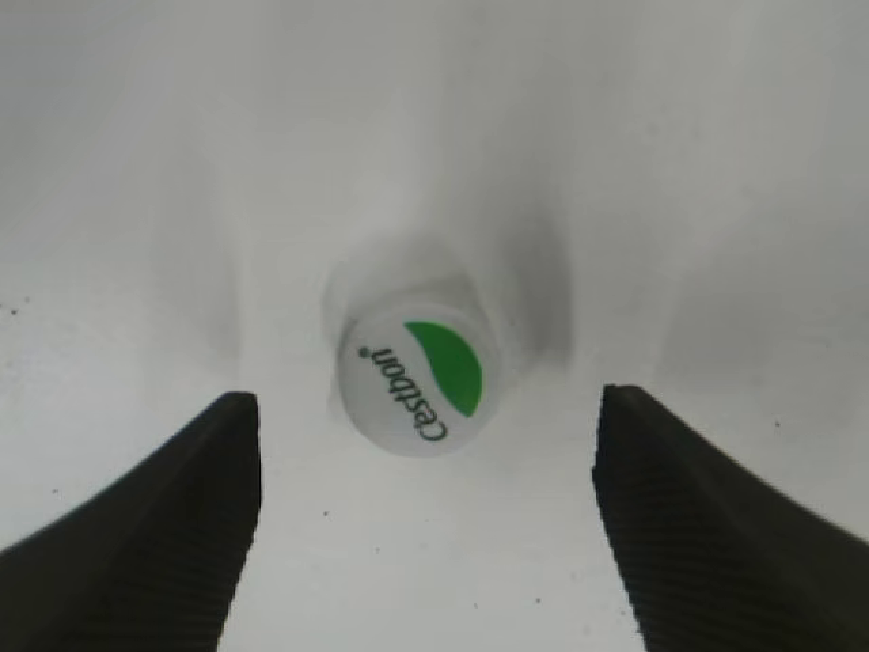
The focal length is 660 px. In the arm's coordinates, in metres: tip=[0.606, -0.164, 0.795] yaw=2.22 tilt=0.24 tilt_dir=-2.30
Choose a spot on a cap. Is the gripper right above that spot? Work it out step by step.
Cap: pixel (414, 367)
Where the gripper would land: (431, 441)
Error right in the image ~ -0.003 m
Error up in the image ~ 0.015 m
Image right, in the arm's axes = (cos(yaw), sin(yaw)) = (cos(2.22), sin(2.22)) = (-0.605, 0.797)
Image up, in the arm's axes = (-sin(yaw), cos(yaw)) = (-0.797, -0.605)
Move = error right * image right + error up * image up = -0.003 * (-0.605, 0.797) + 0.015 * (-0.797, -0.605) = (-0.010, -0.011) m
Target = tip + move = (0.606, -0.164) + (-0.010, -0.011) = (0.596, -0.175) m
Distance to move = sqrt((-0.010)**2 + (-0.011)**2) = 0.015 m
Lined up (within 0.02 m)? 0.015 < 0.02, so yes
